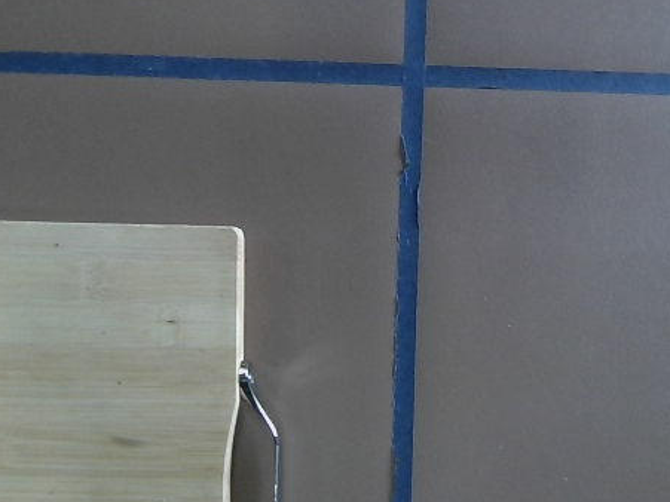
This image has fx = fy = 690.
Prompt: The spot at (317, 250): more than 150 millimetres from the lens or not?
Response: Yes.

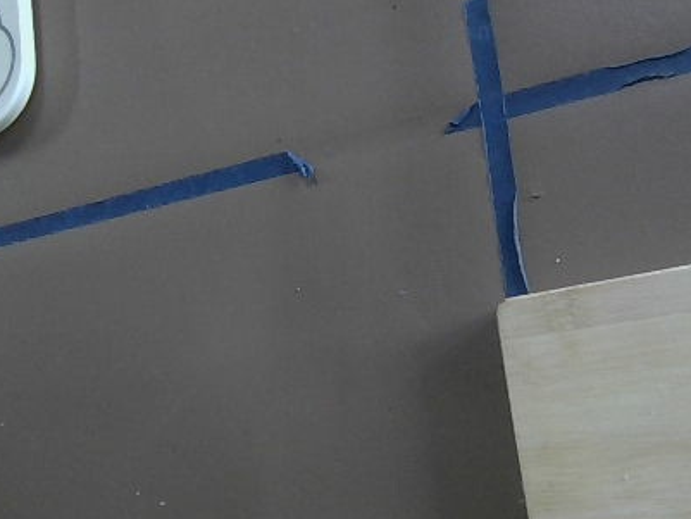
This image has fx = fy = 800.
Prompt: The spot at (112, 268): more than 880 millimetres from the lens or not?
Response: No.

